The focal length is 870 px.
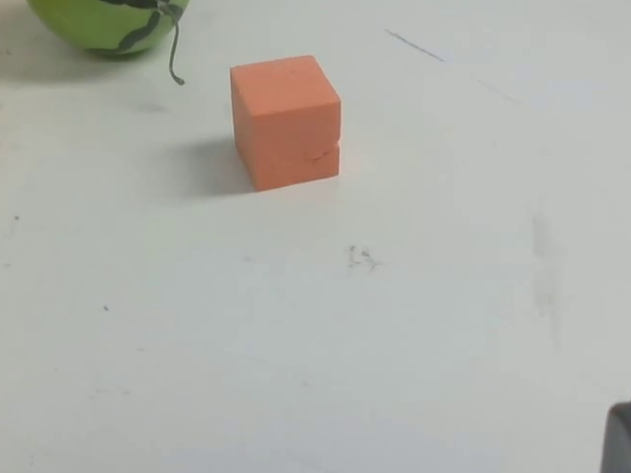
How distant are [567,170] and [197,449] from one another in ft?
0.572

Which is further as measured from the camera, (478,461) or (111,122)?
(111,122)

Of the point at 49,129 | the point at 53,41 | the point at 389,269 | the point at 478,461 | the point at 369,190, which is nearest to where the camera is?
the point at 478,461

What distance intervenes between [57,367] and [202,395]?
0.047m

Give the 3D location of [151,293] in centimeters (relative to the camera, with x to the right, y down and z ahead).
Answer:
(-5.4, 1.9, 28.5)

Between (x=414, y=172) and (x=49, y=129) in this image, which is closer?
(x=414, y=172)

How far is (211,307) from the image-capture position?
0.279 metres

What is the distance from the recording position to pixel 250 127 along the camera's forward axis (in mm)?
307

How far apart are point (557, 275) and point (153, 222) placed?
5.52 inches

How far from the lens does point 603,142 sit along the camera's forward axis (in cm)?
33.8

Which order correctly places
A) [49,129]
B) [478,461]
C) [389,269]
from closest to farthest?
[478,461] < [389,269] < [49,129]

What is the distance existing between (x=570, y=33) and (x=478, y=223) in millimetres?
142

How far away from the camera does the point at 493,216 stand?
30.7 cm

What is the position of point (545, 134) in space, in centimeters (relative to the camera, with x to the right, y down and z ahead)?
(9.0, -4.0, 34.4)

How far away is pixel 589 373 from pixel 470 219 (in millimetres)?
74

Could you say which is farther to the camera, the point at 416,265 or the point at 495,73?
the point at 495,73

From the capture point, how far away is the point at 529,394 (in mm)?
250

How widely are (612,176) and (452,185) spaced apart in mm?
59

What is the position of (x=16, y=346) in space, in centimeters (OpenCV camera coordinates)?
(-9.3, 3.4, 27.2)

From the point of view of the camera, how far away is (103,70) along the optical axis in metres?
0.388

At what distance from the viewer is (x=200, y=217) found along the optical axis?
312 millimetres

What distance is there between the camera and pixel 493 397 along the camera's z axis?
9.81 inches

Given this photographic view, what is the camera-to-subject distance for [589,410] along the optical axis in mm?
245
